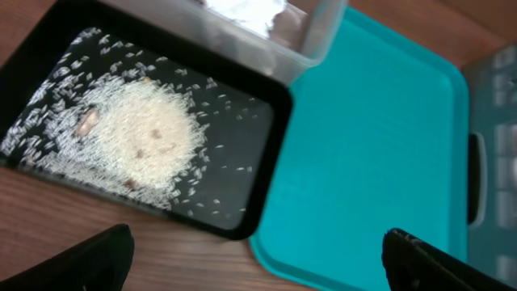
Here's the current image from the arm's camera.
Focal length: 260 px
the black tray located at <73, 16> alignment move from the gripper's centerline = 20.4 centimeters left, 7.5 centimeters up
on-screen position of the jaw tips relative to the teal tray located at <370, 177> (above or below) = below
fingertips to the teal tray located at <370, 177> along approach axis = 23.5 centimeters
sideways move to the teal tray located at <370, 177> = 15.3 centimeters right
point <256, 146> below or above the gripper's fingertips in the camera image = above
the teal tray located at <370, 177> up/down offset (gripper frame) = 12.5 centimeters down
